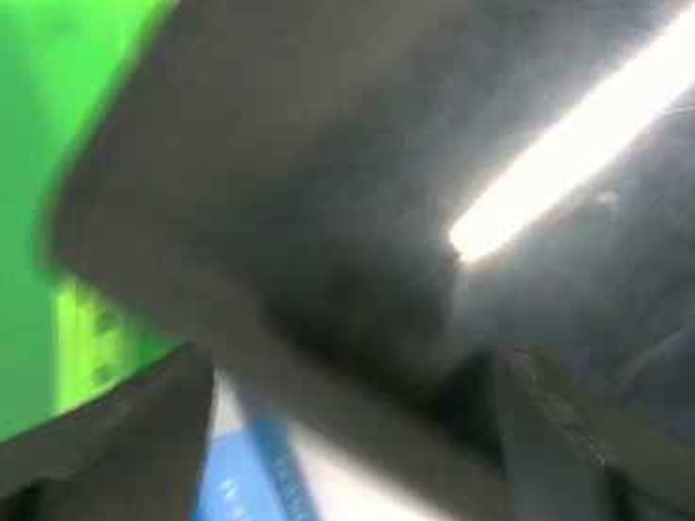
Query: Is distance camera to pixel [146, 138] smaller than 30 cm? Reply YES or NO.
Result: YES
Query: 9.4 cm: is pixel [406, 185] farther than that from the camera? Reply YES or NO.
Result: YES
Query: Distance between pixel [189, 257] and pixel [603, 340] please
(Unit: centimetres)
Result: 9.8
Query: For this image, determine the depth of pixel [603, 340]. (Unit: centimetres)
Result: 16.7
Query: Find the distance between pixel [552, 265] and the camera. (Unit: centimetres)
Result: 16.8
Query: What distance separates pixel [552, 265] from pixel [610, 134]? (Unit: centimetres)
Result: 3.3
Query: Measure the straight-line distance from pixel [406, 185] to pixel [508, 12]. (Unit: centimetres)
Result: 4.6
